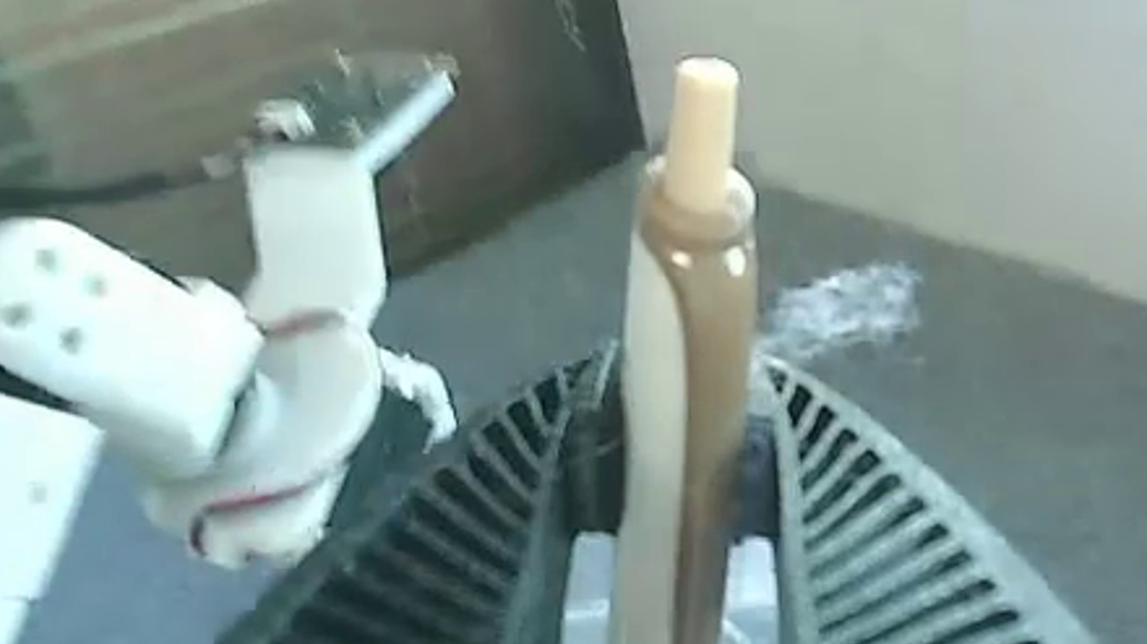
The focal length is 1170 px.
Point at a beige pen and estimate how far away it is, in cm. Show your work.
Pixel: (689, 332)
Edges: (627, 414), (741, 424)
Size in the image = sqrt((741 - 627)^2 + (424 - 414)^2) = 114 px
Real size: about 1.1 cm
Depth = focal length * real size / size in the image = 1170 * 1.1 / 114 = 11.3 cm
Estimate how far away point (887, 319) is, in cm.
61.3
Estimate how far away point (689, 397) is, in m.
0.111
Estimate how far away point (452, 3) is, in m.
0.769
